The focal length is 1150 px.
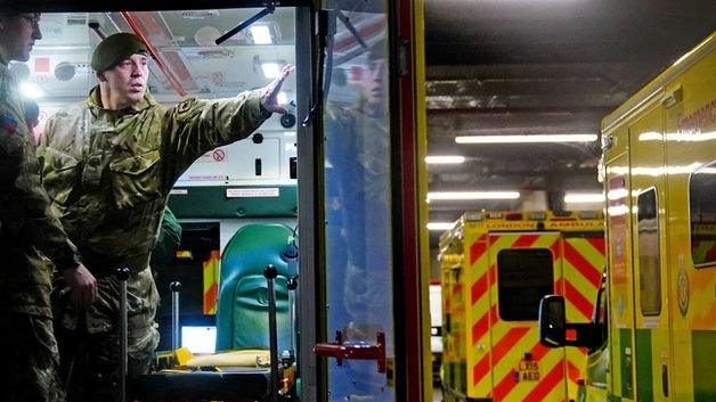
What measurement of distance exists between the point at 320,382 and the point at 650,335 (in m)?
2.27

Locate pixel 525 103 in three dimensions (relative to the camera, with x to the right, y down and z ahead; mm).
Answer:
(2235, -1314, 15505)

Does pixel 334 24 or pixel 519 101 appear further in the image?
pixel 519 101

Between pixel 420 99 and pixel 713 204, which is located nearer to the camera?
pixel 420 99

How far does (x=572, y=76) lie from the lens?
554 inches

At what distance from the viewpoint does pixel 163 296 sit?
8.28 meters

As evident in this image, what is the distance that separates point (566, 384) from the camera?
12181 mm

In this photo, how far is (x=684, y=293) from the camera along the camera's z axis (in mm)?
4875

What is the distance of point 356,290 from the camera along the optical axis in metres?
3.21

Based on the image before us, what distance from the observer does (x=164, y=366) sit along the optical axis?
5.47m

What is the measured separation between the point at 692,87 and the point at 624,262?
152 cm

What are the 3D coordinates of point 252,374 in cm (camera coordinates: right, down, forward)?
(-44, 73, 486)

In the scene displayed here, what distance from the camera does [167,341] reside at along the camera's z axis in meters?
7.79

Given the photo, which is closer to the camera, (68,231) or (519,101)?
(68,231)

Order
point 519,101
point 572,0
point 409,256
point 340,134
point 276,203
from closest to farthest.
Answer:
point 409,256
point 340,134
point 276,203
point 572,0
point 519,101

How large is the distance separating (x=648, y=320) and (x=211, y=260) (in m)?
3.55

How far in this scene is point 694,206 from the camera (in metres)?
4.73

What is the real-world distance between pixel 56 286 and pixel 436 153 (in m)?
15.0

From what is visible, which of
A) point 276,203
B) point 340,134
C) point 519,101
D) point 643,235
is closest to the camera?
point 340,134

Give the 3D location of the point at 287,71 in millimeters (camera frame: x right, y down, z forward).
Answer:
(-252, -467, 4130)

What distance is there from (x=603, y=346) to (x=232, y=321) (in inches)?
82.9

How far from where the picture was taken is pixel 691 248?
4.78 metres

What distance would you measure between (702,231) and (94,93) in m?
2.83
